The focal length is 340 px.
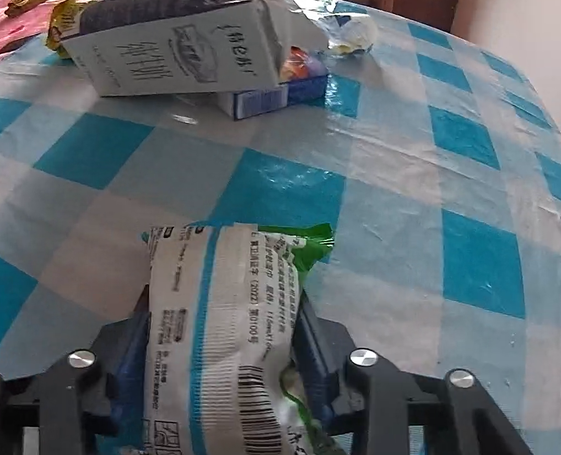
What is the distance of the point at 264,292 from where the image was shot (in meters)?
0.10

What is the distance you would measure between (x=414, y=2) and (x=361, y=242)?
1.61 metres

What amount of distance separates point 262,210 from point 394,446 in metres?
0.12

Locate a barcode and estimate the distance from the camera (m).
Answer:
(260, 420), 0.076 m

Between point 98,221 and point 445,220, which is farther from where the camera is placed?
point 445,220

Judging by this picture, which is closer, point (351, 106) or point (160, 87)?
point (160, 87)

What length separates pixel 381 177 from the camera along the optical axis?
181 mm

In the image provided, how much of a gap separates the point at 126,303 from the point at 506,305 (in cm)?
17.7

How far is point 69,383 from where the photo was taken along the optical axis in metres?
0.06

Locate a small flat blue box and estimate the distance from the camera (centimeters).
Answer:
(269, 99), 19.4 centimeters

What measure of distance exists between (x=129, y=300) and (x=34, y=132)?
145 millimetres

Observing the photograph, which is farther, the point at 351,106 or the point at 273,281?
the point at 351,106

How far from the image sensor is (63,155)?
0.16 m

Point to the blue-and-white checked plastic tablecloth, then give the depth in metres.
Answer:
(468, 186), 0.188 metres

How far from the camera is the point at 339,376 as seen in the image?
76 mm

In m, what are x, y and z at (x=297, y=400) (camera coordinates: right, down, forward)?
(0.006, 0.047, 0.084)

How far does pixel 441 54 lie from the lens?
1.043 feet

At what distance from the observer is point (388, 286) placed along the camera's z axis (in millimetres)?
141

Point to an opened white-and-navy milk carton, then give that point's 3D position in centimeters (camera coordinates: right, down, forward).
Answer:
(187, 49), at (-4.5, -9.1, 15.1)

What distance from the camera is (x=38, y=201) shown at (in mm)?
142

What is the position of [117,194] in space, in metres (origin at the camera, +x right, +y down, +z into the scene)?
(-0.080, -0.016, 0.152)
